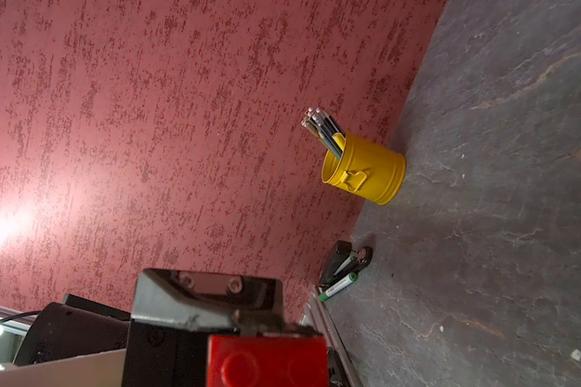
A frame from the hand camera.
Longest side of the yellow pencil cup at 368,169 — how long (centimeters)? Approximately 13.8 cm.
